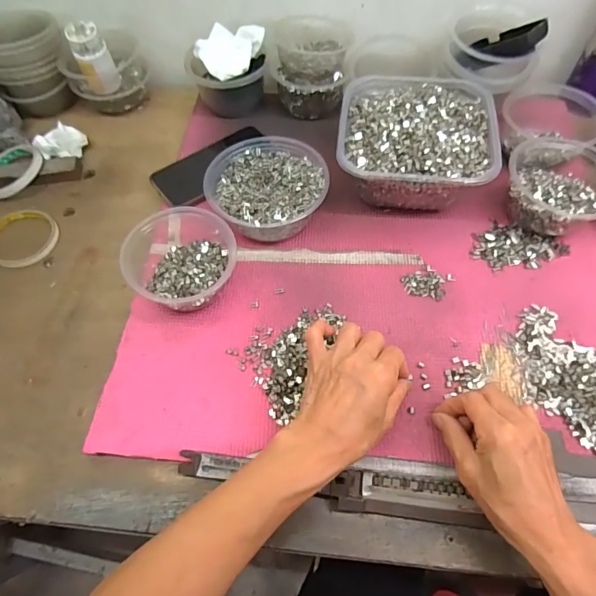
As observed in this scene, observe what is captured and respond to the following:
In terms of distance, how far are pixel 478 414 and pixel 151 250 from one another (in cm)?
38.3

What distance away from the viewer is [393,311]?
447 mm

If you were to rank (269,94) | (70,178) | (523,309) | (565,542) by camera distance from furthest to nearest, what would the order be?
1. (269,94)
2. (70,178)
3. (523,309)
4. (565,542)

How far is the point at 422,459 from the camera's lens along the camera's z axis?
1.226 ft

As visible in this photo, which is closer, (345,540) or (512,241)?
(345,540)

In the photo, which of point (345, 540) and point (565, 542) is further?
point (345, 540)

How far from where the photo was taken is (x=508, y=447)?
307 millimetres

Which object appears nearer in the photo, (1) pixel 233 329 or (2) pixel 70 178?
(1) pixel 233 329

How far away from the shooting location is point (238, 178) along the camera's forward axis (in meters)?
0.496

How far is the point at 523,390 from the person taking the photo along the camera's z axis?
39.9 cm

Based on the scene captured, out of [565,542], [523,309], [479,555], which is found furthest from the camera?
[523,309]

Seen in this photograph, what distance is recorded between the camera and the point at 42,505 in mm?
374

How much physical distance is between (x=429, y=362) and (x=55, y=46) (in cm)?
65.8

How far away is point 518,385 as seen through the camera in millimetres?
402

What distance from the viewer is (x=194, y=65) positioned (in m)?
0.574

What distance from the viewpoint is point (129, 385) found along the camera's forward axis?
41.6 cm

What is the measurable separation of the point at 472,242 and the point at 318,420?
29.1 centimetres

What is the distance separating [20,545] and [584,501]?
955mm

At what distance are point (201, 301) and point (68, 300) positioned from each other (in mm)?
167

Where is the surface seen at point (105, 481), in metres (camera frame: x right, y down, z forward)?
(-0.175, 0.167, 0.387)

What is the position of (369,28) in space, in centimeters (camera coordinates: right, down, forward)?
(9.8, -37.1, 58.5)

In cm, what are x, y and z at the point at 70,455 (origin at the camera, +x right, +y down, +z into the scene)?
(-21.2, 14.6, 39.6)

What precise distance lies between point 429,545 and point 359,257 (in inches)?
11.21
